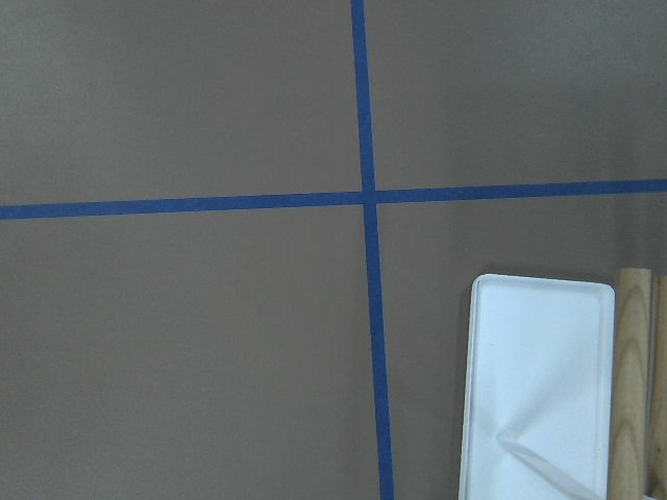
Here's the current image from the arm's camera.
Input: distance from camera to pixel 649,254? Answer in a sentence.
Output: It's 37.2 cm away.
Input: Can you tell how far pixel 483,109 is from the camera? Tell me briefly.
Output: Depth: 37.4 cm.
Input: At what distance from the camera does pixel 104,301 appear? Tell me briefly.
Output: 35.0 cm, roughly.
